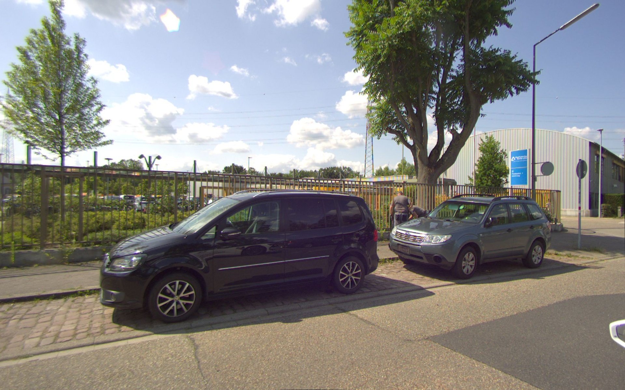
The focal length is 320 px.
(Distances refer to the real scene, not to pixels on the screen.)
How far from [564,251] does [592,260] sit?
1137 millimetres

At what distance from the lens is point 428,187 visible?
43.1 feet

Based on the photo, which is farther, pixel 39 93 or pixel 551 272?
pixel 39 93

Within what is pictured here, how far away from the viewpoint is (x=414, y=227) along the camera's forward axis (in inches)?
266

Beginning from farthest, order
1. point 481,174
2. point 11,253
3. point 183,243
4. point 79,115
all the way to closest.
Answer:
1. point 481,174
2. point 79,115
3. point 11,253
4. point 183,243

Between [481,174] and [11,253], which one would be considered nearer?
[11,253]

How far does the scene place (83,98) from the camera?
8.13 meters

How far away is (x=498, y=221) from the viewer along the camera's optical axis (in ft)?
23.7

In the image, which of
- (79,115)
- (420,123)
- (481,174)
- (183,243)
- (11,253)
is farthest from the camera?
(481,174)

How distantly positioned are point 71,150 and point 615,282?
1219cm

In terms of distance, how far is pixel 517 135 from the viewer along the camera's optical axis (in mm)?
36529

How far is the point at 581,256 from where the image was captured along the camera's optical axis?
877cm

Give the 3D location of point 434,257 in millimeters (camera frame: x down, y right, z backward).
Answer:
(1151, 2393, -6411)

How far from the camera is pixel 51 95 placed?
7624 mm

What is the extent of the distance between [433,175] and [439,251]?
7.46m

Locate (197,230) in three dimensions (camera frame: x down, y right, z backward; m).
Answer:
(0.42, -1.54, -4.19)

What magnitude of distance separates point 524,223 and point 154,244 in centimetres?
791

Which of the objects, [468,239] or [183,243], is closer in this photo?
[183,243]

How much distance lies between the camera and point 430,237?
663 centimetres

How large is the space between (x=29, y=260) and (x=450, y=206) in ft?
31.4

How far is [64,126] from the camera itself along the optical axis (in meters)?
7.97

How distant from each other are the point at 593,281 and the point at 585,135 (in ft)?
114

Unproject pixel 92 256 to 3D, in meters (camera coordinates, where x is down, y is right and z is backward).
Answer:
(1.21, -4.70, -6.77)
